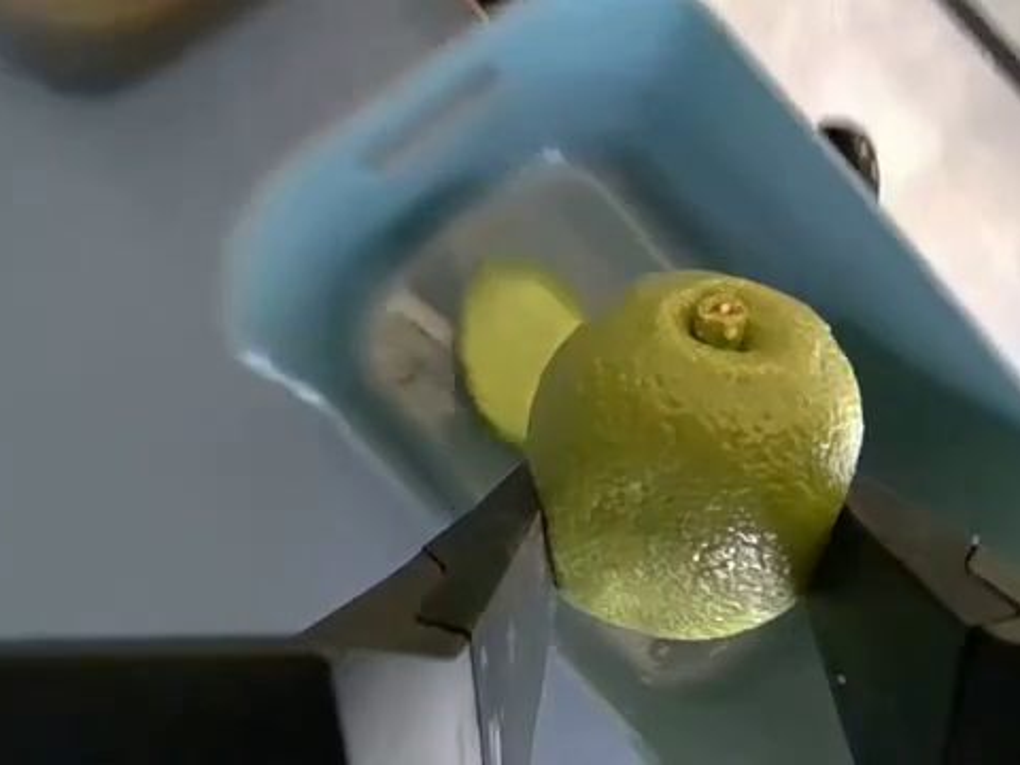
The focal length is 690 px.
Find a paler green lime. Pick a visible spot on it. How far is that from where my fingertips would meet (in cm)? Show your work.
Where the fingertips would meet: pixel (659, 501), depth ≈ 10.9 cm
Paler green lime: pixel (502, 338), depth ≈ 20.0 cm
Ahead = object depth − fingertip depth = 20.0 − 10.9 = 9.1 cm
Right of the fingertips ≈ -3.7 cm
Down from the fingertips ≈ -3.2 cm
Total distance = √(ahead² + right² + down²) = √(9.1² + (-3.7)² + (-3.2)²) = 10.3 cm
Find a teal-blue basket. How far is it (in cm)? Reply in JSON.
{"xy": [336, 234], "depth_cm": 18.7}
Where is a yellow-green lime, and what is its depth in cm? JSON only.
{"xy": [695, 451], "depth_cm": 8.2}
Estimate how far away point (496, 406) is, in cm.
20.5
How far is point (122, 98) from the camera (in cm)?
22.2
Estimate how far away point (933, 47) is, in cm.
31.2
